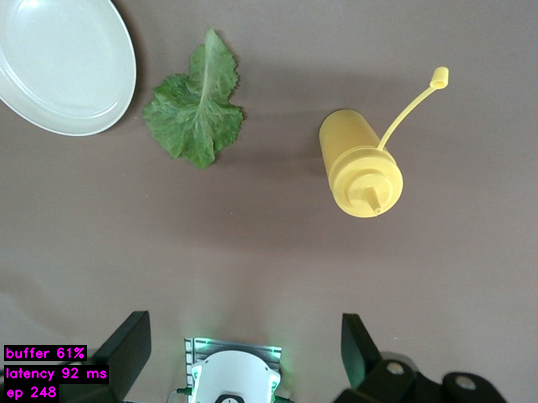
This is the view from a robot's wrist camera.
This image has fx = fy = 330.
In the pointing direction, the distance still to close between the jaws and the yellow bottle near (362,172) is 12.3 cm.
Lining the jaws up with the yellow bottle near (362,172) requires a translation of 9.0 cm right and 7.2 cm up.
